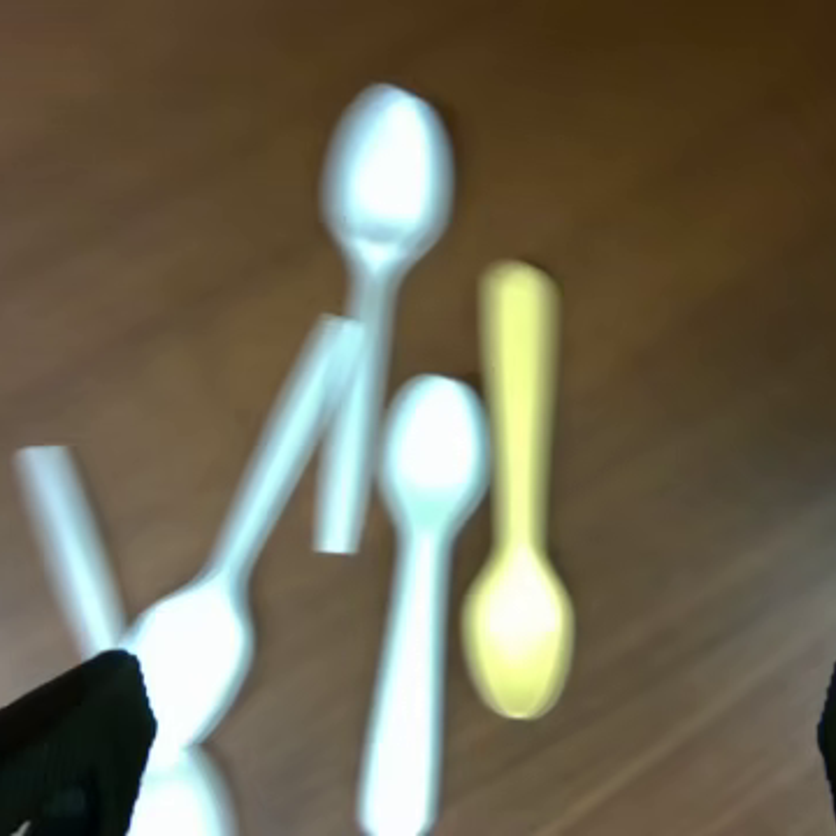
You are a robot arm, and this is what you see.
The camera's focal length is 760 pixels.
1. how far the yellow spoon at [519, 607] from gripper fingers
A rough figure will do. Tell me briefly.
Around 18 cm, I'd say.
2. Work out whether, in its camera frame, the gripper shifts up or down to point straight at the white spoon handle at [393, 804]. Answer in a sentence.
It has to go down to point at the white spoon handle at [393, 804].
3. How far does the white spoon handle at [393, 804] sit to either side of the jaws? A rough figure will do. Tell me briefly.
Around 3 cm to the left.
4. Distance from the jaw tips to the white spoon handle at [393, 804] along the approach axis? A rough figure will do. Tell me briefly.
Still 11 cm.
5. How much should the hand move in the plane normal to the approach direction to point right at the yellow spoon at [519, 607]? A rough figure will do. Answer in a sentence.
In the gripper's own frame, pointing the fingers straight at the yellow spoon at [519, 607] calls for a shift of 1 cm to the right and 10 cm down.
